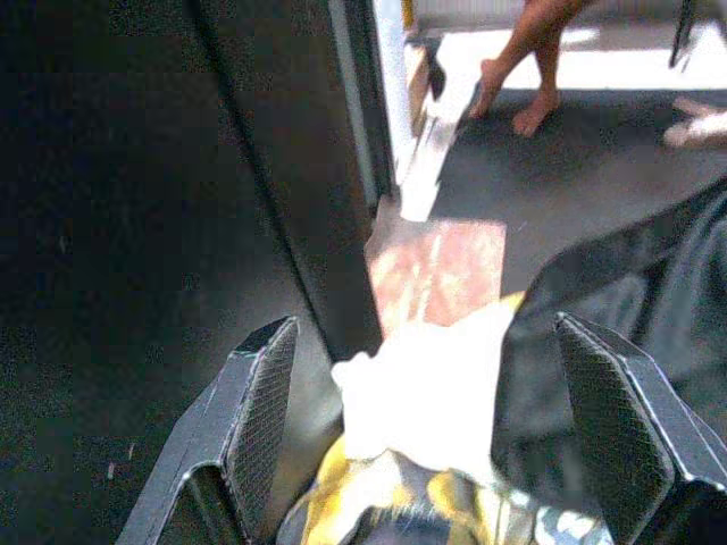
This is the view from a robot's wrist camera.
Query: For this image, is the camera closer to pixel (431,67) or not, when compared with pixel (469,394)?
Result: no
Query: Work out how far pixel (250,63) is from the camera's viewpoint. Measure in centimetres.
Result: 22.2
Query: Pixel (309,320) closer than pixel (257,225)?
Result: no
